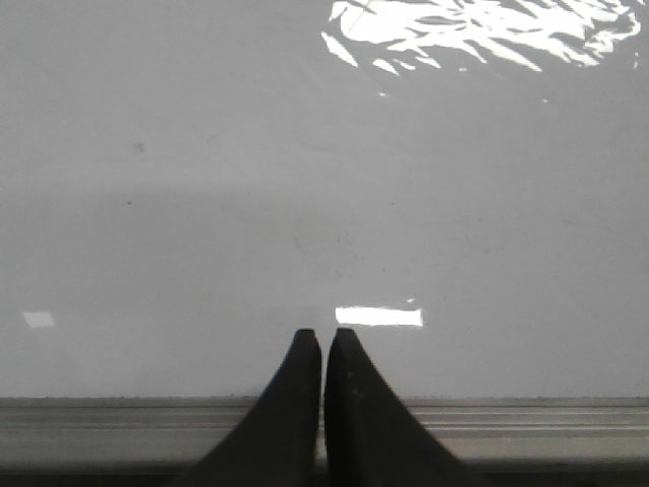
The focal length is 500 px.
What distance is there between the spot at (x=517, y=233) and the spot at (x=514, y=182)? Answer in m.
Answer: 0.016 meters
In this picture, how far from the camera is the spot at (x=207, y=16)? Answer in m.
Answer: 0.161 meters
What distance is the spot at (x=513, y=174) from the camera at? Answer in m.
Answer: 0.159 meters
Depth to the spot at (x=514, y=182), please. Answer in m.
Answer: 0.159 meters
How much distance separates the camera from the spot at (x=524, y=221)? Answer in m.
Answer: 0.158 meters
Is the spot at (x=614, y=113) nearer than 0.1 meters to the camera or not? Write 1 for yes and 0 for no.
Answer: 0
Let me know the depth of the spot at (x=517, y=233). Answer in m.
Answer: 0.158 meters
